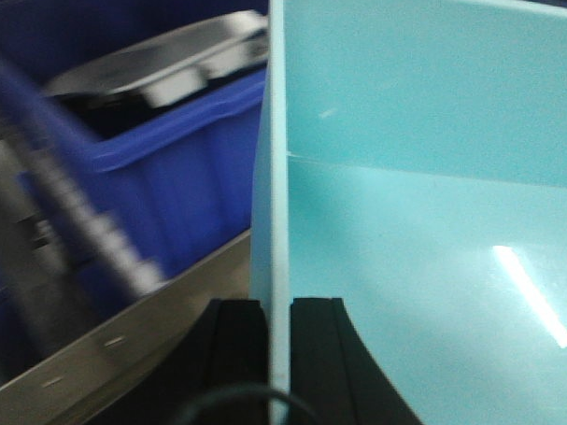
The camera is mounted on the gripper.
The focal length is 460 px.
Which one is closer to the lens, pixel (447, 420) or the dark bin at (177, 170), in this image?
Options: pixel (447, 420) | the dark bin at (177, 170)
pixel (447, 420)
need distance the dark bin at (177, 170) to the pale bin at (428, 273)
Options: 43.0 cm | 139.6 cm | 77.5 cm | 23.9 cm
23.9 cm
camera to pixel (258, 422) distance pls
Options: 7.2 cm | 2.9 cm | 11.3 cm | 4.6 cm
7.2 cm
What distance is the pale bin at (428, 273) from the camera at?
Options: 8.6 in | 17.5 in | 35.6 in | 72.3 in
8.6 in
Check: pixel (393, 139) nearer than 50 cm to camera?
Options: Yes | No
Yes
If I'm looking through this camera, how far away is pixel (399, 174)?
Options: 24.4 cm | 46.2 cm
24.4 cm
